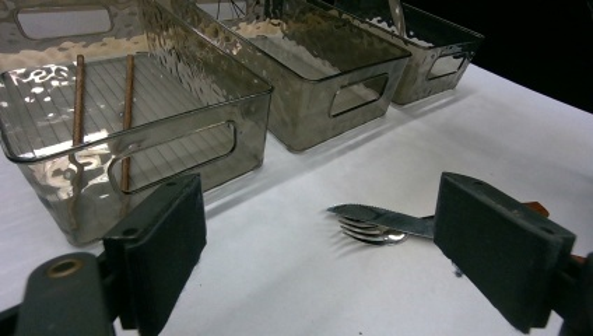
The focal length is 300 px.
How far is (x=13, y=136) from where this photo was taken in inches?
9.84

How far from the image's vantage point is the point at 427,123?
0.37 m

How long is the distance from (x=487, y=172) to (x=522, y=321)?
286 mm

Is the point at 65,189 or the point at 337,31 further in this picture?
the point at 337,31

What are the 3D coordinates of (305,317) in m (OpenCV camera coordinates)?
(0.006, 0.088, 0.180)

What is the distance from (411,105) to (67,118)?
38.1 cm

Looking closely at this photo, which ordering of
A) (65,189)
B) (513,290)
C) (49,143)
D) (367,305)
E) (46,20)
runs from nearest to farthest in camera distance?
(513,290), (65,189), (367,305), (49,143), (46,20)

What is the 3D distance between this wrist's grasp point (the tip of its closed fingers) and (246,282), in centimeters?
10.8

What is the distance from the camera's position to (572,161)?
1.165ft

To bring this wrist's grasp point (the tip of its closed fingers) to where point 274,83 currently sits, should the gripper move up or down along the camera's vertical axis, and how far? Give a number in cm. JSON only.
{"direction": "up", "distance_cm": 8.2}

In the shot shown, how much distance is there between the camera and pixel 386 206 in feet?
0.84

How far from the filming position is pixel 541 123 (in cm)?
41.8

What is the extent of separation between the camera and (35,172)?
145 mm

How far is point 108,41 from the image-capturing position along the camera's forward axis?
0.36 metres

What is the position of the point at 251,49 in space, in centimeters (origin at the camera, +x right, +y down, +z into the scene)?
(-4.1, -10.7, 27.4)

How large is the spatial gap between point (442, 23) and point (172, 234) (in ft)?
1.64

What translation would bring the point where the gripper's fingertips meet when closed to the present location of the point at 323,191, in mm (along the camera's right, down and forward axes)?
(14, 12, 145)

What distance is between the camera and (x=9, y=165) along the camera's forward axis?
0.747ft

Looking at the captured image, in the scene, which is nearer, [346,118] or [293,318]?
[293,318]

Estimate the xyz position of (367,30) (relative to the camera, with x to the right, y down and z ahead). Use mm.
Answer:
(83, -162, 354)

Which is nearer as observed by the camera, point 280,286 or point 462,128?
point 280,286

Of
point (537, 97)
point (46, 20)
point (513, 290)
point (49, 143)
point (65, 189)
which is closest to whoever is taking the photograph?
point (513, 290)

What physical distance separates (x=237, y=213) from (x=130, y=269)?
0.553ft

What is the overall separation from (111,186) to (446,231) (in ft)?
0.57

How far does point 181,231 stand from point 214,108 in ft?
0.41

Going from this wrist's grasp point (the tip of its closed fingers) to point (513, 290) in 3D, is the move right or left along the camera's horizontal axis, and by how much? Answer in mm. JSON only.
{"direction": "right", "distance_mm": 42}

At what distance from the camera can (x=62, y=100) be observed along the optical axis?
29.4 centimetres
